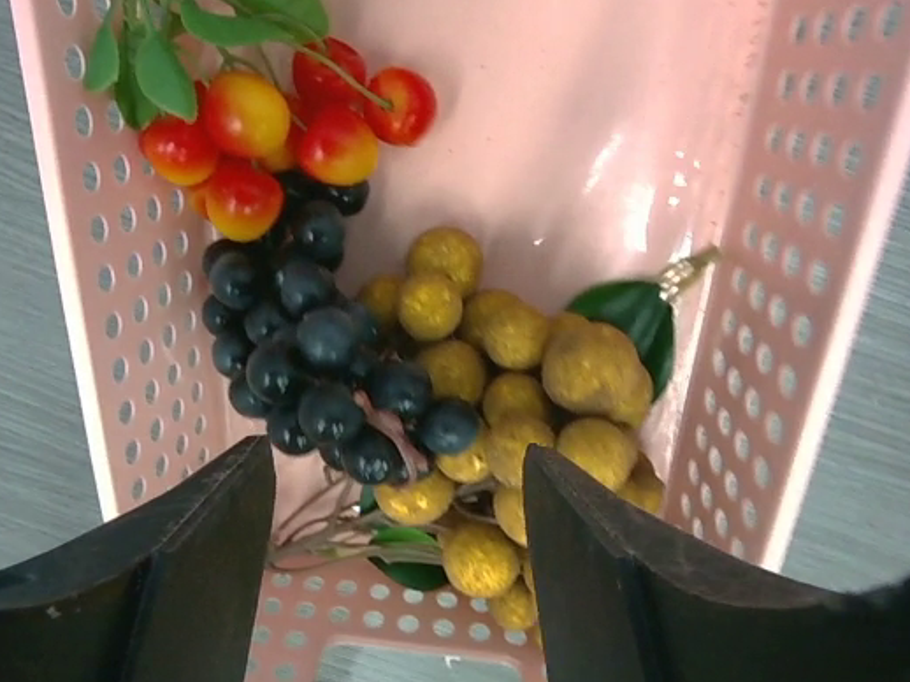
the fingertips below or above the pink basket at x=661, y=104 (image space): below
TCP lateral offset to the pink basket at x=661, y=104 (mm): right 86
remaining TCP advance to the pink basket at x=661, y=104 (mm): 132
